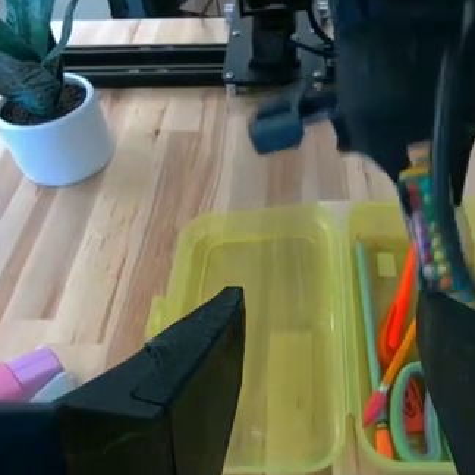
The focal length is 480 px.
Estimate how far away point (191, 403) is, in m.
0.064
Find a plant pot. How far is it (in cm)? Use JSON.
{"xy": [60, 147], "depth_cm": 45.8}
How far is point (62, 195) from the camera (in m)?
0.478
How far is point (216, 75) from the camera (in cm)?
59.6
